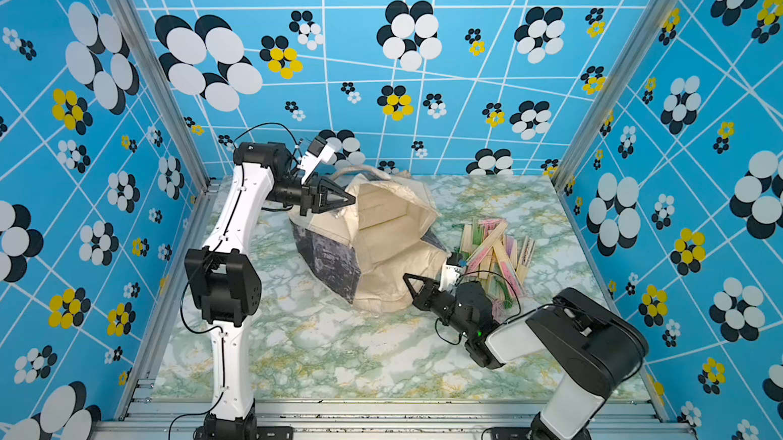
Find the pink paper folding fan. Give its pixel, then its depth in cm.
(493, 230), 105.1 cm
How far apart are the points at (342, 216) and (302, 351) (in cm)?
35.9
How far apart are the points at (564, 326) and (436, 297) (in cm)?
32.0
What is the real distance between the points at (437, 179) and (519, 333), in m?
0.71
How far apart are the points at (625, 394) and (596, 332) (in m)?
0.47
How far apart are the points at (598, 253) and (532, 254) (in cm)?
20.6
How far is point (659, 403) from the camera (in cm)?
84.7
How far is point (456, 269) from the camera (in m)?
0.82
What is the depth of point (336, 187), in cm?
73.5
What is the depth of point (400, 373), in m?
0.85
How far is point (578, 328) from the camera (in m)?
0.55
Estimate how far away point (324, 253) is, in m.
0.86
